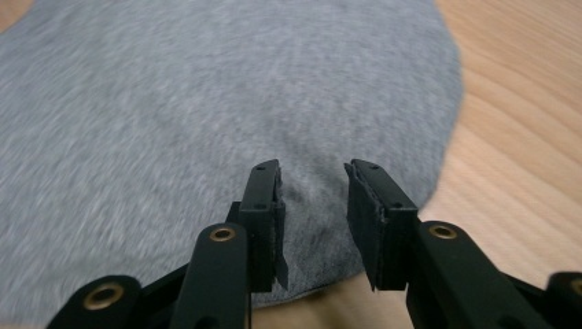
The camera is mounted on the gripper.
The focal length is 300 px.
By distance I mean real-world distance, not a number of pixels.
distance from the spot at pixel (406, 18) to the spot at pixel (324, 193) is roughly 11.1 centimetres
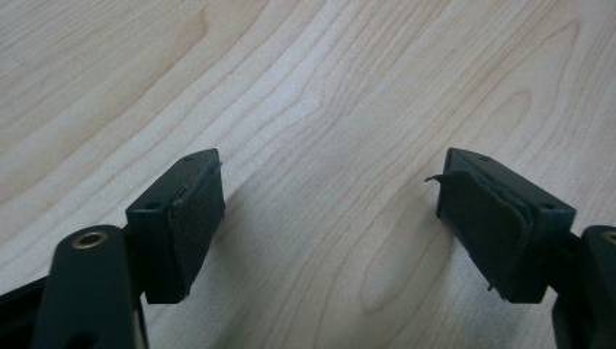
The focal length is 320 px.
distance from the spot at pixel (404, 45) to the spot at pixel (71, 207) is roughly 14.9 centimetres
